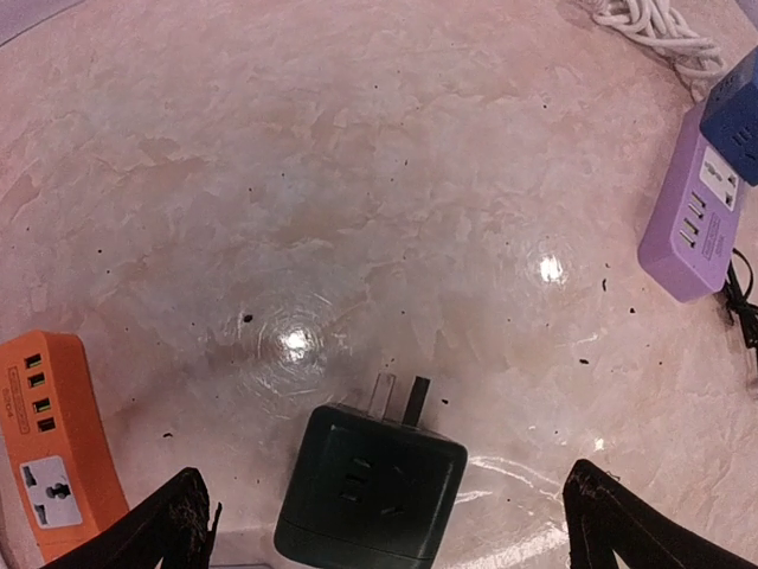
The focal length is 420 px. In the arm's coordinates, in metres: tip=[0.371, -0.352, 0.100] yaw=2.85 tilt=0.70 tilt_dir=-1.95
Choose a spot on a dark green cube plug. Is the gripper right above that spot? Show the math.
Dark green cube plug: at (373, 486)
Where the gripper would land: (377, 466)
Error right in the image ≈ -0.001 m
Error up in the image ≈ -0.007 m
Image right, in the arm's axes = (cos(yaw), sin(yaw)) = (cos(2.85), sin(2.85)) = (-0.958, 0.287)
Image up, in the arm's axes = (-sin(yaw), cos(yaw)) = (-0.287, -0.958)
Move = error right * image right + error up * image up = -0.001 * (-0.958, 0.287) + (-0.007) * (-0.287, -0.958) = (0.003, 0.006) m
Goal = tip + move = (0.371, -0.352) + (0.003, 0.006) = (0.374, -0.346) m
Distance to move = sqrt(0.003^2 + 0.006^2) = 0.007 m
Lined up (within 0.02 m)? 0.007 < 0.02, so yes
